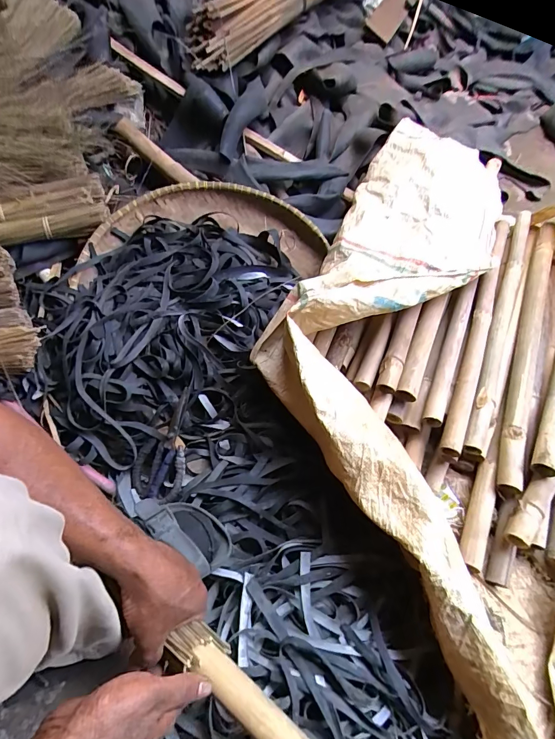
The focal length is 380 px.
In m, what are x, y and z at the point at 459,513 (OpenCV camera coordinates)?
(0.302, 0.239, 0.637)

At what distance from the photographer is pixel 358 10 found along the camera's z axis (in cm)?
135.4

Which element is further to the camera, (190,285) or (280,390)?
(190,285)

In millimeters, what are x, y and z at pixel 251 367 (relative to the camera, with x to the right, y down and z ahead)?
(-47, -3, 682)

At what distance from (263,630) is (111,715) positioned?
23.7 centimetres

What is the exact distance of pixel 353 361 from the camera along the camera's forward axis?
0.713m

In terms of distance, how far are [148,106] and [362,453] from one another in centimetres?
98.1

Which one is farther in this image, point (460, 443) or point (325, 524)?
point (460, 443)

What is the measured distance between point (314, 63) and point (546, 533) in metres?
1.323

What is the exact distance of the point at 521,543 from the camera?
0.565 meters

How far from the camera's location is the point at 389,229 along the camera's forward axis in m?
0.805

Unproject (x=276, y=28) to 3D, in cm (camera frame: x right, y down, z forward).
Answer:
(-0.4, -104.1, 116.9)

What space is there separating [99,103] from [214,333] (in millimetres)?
586

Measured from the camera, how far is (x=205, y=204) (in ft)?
2.748

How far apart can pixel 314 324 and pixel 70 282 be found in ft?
1.630

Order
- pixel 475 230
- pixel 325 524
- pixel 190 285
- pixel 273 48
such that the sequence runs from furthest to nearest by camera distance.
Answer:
pixel 273 48
pixel 475 230
pixel 190 285
pixel 325 524

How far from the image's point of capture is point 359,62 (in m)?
1.189

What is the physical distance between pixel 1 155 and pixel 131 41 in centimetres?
37.9

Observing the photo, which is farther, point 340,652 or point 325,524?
point 325,524

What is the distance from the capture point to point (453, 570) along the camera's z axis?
0.426m

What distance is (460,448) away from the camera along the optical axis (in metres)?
0.621

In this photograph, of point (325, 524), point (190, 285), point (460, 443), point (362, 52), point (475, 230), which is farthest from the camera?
point (362, 52)

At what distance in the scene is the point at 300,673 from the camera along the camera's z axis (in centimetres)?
46.3
